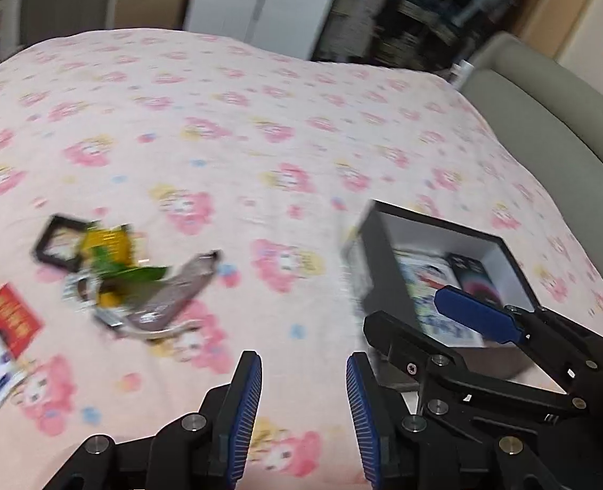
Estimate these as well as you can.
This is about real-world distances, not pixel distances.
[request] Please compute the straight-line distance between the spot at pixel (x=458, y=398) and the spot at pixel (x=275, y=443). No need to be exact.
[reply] 10 inches.
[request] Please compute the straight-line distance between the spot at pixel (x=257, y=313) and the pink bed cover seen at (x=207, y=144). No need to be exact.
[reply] 14 inches.
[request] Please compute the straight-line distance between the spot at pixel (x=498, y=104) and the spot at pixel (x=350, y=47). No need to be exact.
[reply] 42 inches.
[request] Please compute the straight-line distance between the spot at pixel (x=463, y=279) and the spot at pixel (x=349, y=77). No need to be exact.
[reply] 37 inches.
